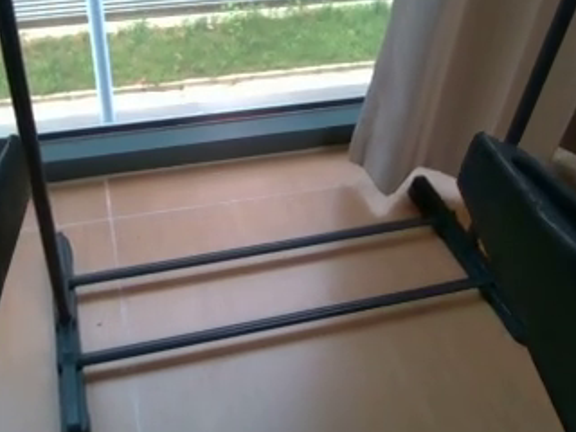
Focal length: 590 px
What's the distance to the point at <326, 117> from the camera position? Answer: 55.5 in
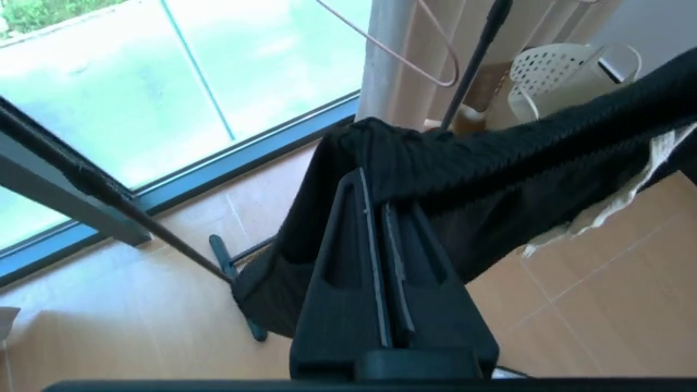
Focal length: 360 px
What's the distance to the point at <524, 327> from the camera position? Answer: 47.0 in
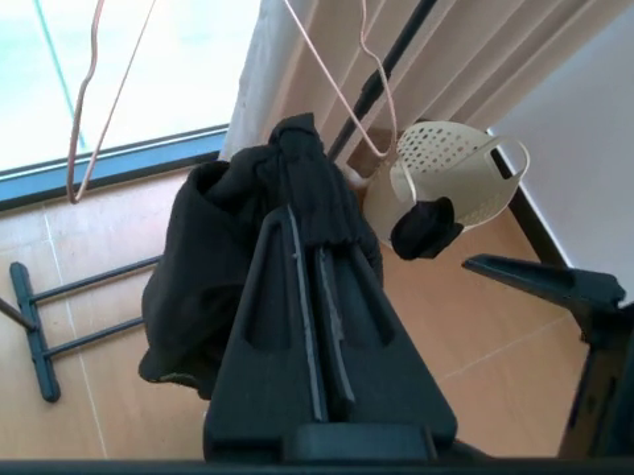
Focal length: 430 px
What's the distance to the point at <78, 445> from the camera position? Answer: 41.4 in
